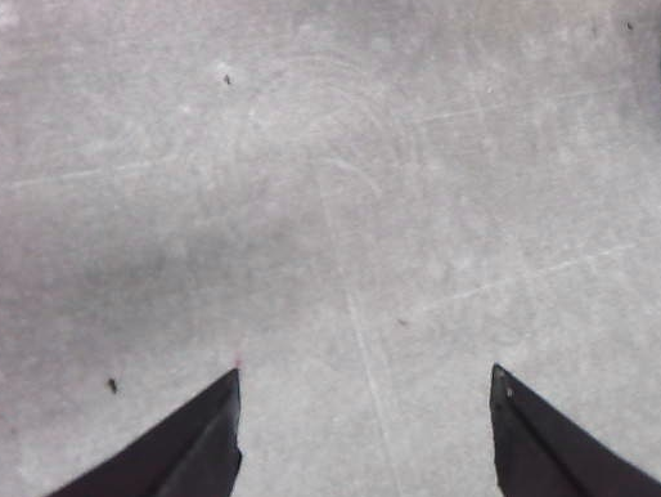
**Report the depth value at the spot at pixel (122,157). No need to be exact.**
Around 23 cm.

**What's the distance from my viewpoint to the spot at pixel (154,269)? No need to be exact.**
Around 23 cm.

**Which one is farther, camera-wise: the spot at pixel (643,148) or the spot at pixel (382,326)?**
The spot at pixel (643,148).

